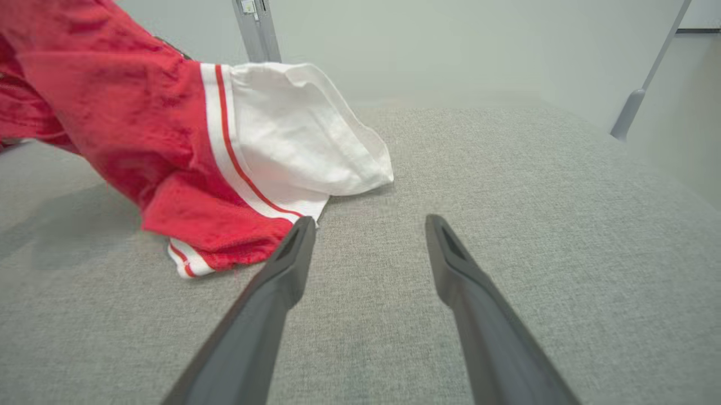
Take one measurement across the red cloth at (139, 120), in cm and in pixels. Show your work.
Actual size ≈ 8.9 cm
Edge pixels: (100, 173), (185, 60)
Size in pixels = √((185 - 100)² + (173 - 60)²) = 141 px
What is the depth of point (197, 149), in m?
0.17
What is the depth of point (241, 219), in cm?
19.1
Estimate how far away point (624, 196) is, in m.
0.22
